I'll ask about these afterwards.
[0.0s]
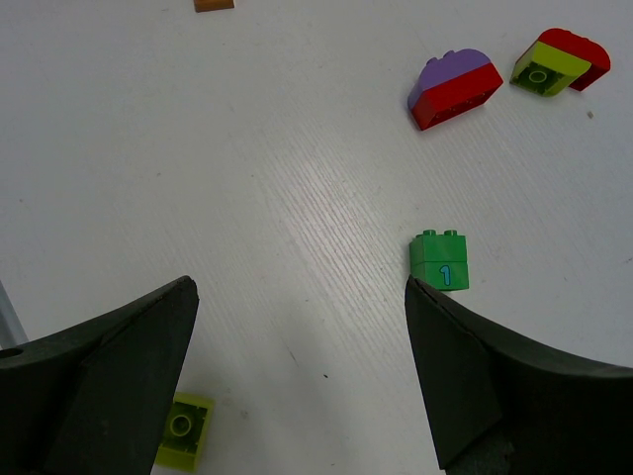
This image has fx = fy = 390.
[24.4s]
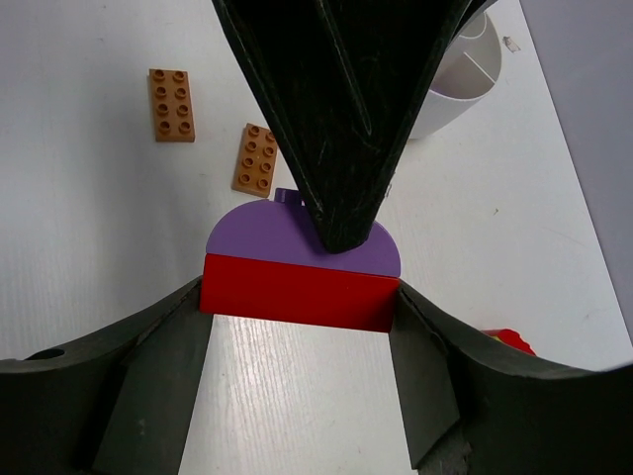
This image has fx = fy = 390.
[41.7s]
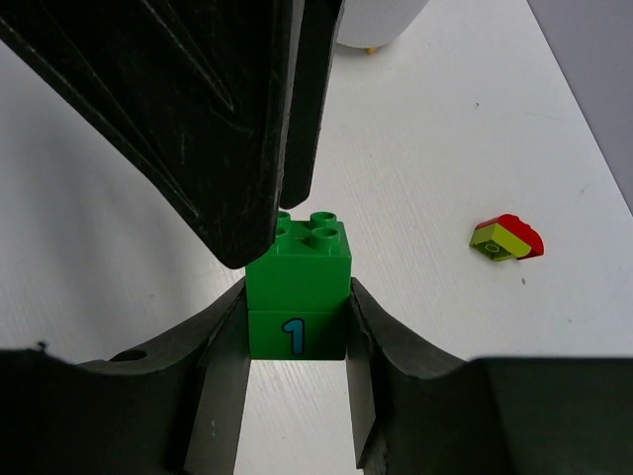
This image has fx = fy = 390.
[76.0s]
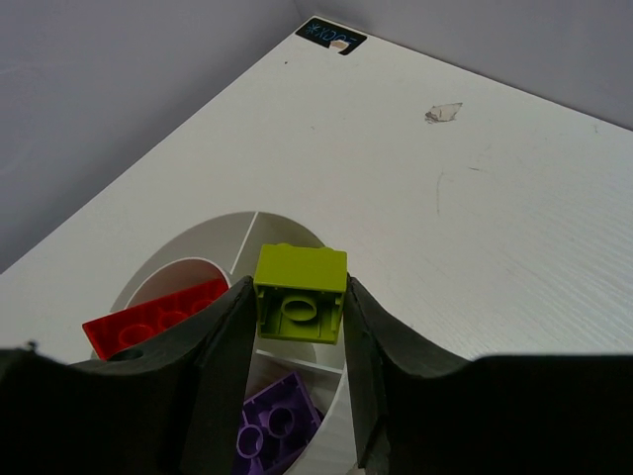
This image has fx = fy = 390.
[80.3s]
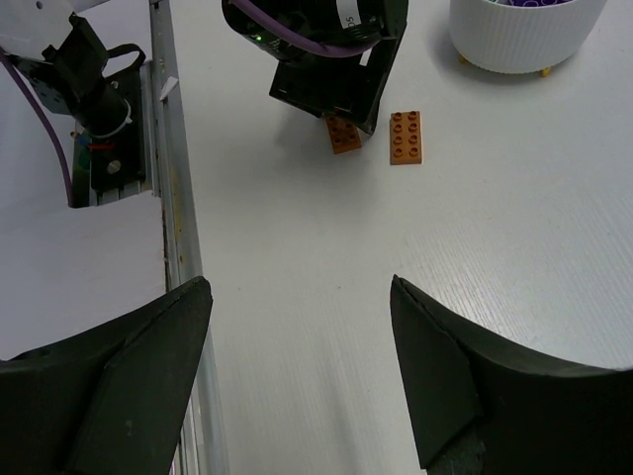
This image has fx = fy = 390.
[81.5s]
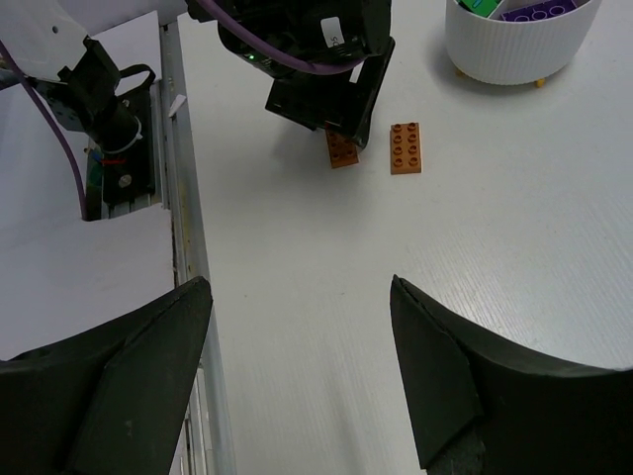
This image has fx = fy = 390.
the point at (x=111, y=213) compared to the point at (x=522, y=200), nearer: the point at (x=522, y=200)
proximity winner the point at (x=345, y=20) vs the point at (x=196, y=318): the point at (x=196, y=318)
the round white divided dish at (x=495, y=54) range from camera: 40cm
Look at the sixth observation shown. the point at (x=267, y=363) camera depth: 37cm
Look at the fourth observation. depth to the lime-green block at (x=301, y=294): 13cm
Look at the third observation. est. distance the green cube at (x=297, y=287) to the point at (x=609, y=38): 55cm
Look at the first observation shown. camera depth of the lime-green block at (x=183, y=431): 25cm
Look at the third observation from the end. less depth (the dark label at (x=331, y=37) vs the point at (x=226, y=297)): the point at (x=226, y=297)
